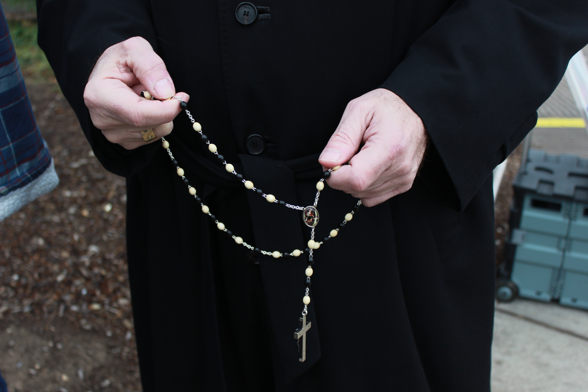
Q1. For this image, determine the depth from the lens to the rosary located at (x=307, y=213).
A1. The rosary located at (x=307, y=213) sits about 57.0 cm away.

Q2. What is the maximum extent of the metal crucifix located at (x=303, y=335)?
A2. Roughly 4.1 cm at its longest.

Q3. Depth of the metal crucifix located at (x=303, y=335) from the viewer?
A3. Looks like 58.0 cm.

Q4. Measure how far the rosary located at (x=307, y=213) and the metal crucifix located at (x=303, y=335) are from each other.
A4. Best guess: 10.8 cm.

